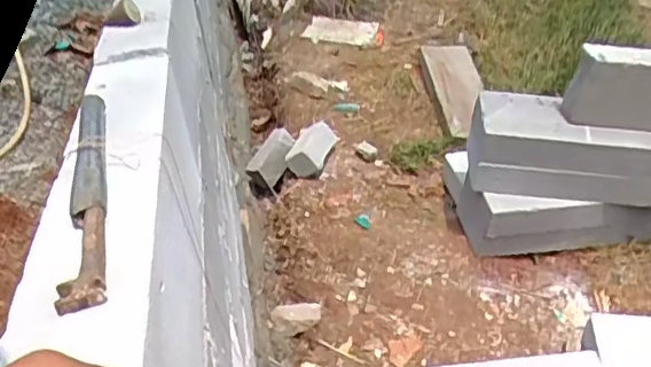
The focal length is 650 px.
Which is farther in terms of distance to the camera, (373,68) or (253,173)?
(373,68)

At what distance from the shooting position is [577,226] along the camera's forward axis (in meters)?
1.78

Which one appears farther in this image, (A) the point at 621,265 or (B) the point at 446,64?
(B) the point at 446,64

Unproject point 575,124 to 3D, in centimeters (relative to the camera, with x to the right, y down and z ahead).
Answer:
(63.9, -15.1, 166.9)

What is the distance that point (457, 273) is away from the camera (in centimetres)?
179.2

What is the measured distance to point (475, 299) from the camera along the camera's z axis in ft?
5.63

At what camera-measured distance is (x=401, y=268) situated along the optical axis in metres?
1.80

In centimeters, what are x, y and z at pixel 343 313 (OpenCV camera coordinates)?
(4.7, 34.5, 173.5)

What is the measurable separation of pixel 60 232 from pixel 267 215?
1647mm

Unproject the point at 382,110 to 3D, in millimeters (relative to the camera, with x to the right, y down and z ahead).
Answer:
(219, -281, 2525)

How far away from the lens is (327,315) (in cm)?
174.2

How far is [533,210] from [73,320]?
146.7 centimetres

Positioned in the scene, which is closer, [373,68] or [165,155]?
[165,155]

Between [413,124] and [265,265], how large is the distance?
830mm

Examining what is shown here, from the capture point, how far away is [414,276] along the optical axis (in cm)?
178.4

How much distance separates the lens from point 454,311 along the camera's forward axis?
1701 millimetres

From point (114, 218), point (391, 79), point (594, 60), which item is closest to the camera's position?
point (114, 218)

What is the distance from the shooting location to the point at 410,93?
8.430 ft

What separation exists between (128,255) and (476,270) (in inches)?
55.74

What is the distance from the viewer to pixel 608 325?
1.46 m

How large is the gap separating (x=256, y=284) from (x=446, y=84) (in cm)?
126.1

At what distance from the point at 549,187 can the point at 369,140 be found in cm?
77.8

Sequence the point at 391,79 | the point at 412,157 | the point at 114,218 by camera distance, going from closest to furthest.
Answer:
the point at 114,218 < the point at 412,157 < the point at 391,79
